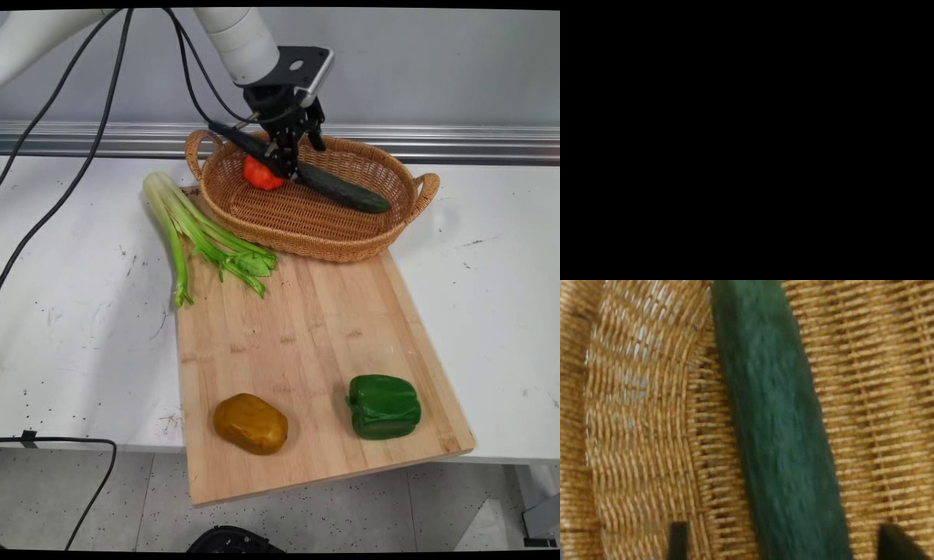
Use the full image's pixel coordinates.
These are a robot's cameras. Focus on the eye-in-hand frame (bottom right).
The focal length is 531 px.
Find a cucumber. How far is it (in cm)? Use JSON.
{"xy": [781, 458], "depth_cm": 22.2}
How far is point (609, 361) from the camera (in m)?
0.27
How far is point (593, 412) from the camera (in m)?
0.26
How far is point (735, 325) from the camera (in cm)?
23.5
